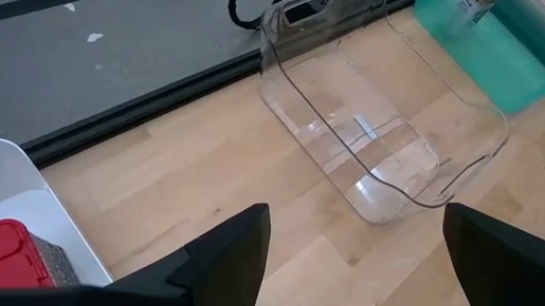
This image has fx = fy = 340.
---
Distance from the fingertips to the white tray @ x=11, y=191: thirteen inches.
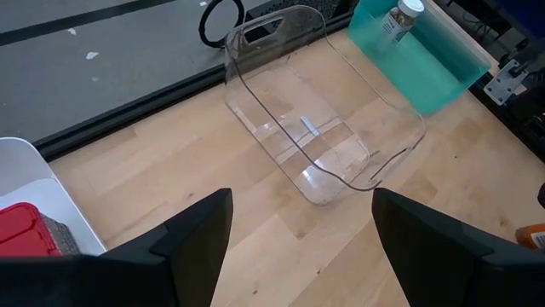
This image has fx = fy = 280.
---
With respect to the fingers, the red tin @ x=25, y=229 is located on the left.
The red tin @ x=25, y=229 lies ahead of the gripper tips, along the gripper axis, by three inches.
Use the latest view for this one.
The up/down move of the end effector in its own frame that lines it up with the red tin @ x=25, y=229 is three inches down.
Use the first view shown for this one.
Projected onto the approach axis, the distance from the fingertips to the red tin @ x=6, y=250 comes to three inches.
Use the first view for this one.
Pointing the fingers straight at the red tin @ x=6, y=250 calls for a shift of eight inches to the left and three inches down.
